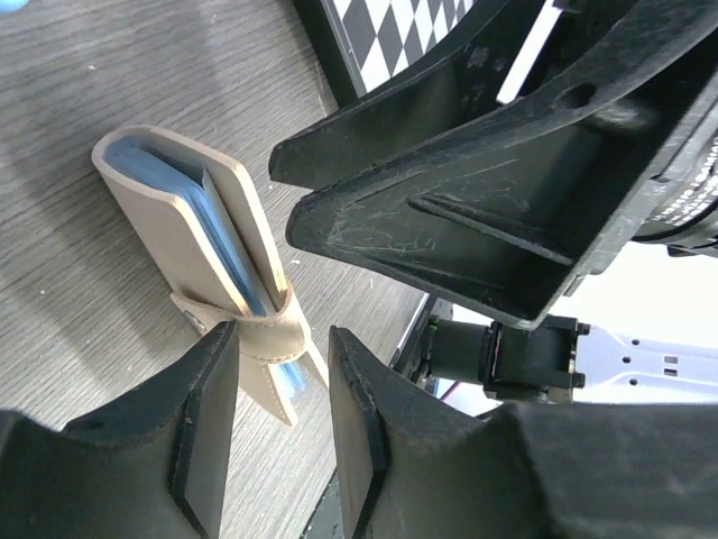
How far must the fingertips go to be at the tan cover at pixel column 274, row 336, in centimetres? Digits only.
1.1

